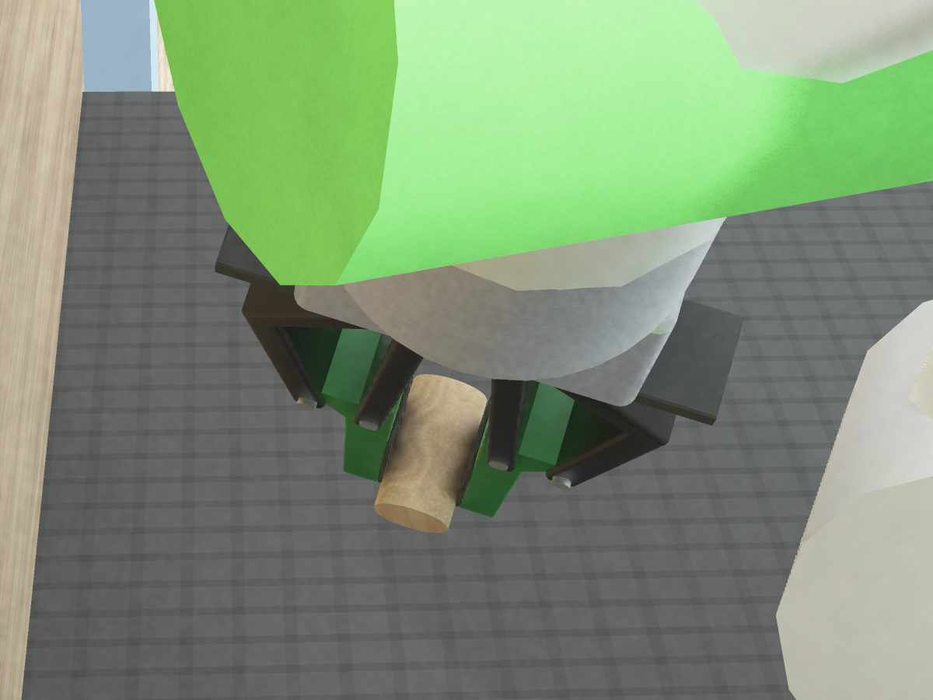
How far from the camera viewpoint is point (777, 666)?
87.7 cm

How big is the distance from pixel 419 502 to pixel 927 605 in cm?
12.6

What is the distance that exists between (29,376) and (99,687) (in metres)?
0.109

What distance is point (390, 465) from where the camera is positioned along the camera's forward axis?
692 millimetres

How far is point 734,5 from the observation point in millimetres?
351

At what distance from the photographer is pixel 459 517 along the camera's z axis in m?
0.951

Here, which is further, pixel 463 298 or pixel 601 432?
pixel 601 432

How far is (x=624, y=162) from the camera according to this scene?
0.365 metres

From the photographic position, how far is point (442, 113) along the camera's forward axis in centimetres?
34.6

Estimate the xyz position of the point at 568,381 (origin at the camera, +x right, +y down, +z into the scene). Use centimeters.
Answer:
(2.1, 0.6, 56.0)

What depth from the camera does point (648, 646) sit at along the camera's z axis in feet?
2.904

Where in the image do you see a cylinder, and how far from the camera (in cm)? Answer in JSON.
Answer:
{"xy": [430, 453], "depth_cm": 68.8}

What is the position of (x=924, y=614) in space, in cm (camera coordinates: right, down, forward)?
(10.9, 6.3, 66.3)

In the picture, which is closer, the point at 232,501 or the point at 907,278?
the point at 232,501

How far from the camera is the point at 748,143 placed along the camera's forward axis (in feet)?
1.220

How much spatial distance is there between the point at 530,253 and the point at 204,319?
0.648 metres

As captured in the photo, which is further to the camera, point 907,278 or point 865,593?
point 907,278

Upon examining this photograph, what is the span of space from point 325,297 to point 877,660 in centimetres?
19.4
